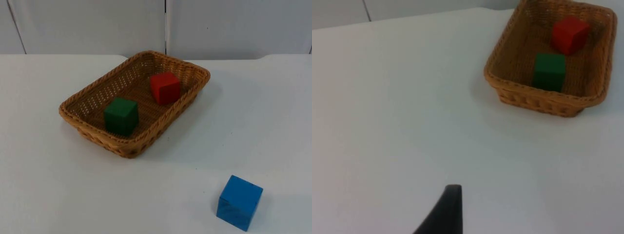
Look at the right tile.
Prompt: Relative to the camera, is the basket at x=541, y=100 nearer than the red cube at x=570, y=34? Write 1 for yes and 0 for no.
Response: 1

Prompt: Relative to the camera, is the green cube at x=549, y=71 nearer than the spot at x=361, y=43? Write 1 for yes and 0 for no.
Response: 1

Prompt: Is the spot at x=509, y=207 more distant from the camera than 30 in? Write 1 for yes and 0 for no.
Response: 0

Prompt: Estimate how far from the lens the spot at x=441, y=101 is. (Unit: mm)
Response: 542 mm

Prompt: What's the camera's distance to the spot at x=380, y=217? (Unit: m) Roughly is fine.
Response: 0.41 m

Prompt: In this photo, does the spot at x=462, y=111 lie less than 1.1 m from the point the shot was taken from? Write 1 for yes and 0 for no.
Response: 1

